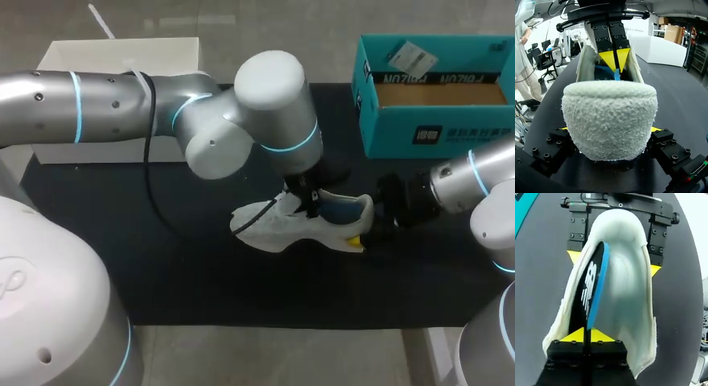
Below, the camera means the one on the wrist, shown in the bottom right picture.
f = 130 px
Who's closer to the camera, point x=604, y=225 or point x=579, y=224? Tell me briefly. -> Looks like point x=604, y=225.
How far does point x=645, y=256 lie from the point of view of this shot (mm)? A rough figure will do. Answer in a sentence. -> It's 118 millimetres away.
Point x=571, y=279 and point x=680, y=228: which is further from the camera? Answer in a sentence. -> I'd go with point x=680, y=228.
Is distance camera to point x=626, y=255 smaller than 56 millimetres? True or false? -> false
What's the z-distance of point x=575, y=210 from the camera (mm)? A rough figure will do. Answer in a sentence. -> It's roughly 128 millimetres from the lens.
